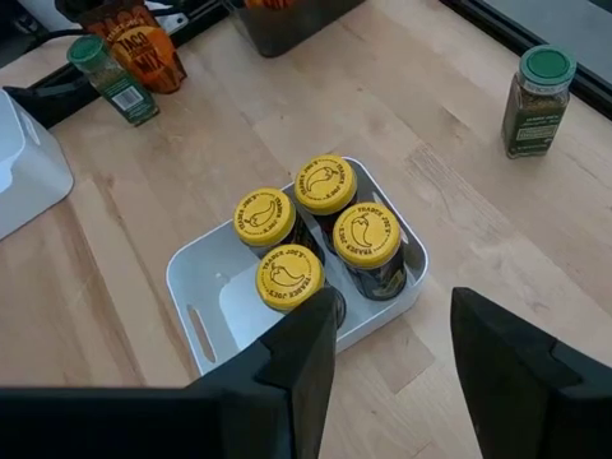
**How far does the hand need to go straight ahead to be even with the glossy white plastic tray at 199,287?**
9.9 in

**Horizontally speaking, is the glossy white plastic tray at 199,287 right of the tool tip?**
no

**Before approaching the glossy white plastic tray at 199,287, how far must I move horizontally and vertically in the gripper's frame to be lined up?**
6.2 in to the left and 5.1 in down

